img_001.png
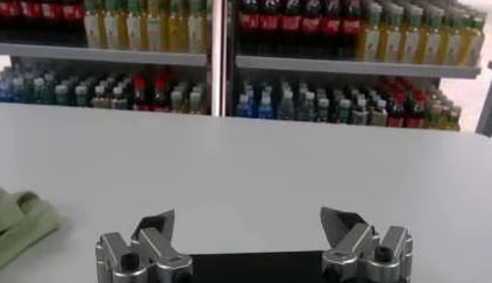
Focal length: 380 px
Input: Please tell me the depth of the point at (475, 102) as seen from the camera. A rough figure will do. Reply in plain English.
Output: Approximately 1.79 m.
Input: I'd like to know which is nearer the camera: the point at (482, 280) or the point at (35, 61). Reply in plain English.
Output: I'd say the point at (482, 280).
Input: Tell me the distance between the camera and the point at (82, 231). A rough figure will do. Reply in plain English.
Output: The depth is 0.35 m.
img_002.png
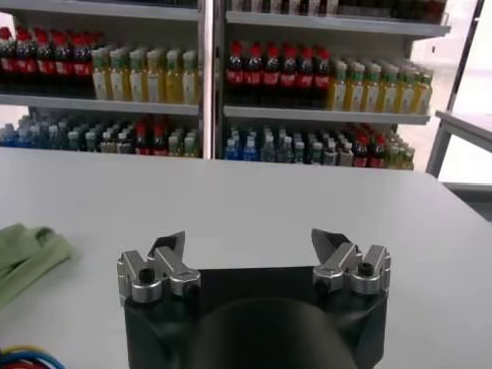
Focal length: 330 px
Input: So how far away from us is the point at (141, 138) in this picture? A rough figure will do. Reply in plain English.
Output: Looks like 1.43 m.
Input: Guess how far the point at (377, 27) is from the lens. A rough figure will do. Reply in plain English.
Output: Roughly 1.26 m from the viewpoint.
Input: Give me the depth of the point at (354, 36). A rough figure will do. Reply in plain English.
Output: About 1.54 m from the camera.
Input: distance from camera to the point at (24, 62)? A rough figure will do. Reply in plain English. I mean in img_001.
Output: Depth: 1.65 m.
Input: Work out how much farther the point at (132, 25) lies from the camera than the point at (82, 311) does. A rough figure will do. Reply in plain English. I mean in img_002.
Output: By about 1.21 m.
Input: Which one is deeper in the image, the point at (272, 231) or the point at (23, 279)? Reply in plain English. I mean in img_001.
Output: That's the point at (272, 231).
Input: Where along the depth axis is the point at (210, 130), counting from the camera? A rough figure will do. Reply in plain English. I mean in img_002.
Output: About 1.33 m from the camera.
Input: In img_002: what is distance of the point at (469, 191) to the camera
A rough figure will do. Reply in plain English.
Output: Looks like 2.12 m.
